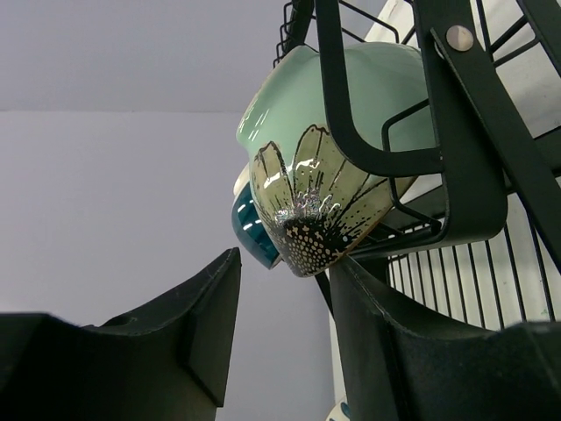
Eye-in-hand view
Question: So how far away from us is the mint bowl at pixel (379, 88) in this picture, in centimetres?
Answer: 11.5

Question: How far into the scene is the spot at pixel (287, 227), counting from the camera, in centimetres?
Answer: 12.9

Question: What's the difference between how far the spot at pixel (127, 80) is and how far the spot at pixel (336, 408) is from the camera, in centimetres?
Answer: 30.7

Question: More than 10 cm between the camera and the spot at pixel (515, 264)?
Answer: yes

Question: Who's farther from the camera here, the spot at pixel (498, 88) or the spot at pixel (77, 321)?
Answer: spot at pixel (77, 321)

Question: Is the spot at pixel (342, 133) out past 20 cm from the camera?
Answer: no

